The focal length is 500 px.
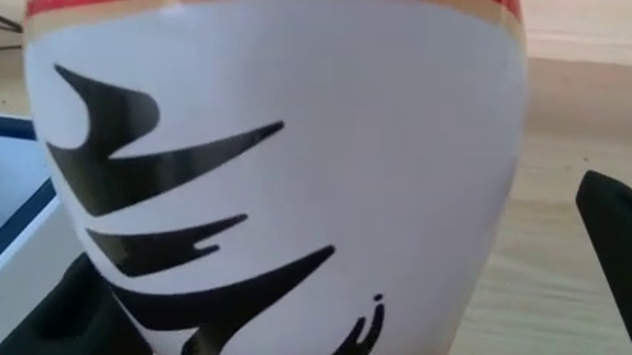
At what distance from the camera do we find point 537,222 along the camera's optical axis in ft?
0.897

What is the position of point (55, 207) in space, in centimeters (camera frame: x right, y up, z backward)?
(-10.1, -1.2, -20.0)

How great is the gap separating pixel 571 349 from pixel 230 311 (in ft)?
0.659

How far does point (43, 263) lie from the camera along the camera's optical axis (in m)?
0.196

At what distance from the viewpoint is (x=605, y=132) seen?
342mm

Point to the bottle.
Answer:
[280, 117]

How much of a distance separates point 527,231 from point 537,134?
106 mm

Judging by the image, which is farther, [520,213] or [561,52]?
[561,52]

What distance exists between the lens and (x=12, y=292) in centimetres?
18.4

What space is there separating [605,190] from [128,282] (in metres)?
0.099

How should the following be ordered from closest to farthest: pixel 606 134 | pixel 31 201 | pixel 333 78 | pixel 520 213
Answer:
pixel 333 78, pixel 31 201, pixel 520 213, pixel 606 134

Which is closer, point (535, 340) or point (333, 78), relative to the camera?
point (333, 78)

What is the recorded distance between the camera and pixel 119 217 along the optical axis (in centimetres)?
5.9

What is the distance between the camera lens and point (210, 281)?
59 mm

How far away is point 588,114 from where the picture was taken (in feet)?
1.187

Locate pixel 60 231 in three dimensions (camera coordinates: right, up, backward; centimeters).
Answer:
(-10.1, -2.2, -20.4)

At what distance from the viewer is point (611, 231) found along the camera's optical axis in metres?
0.100
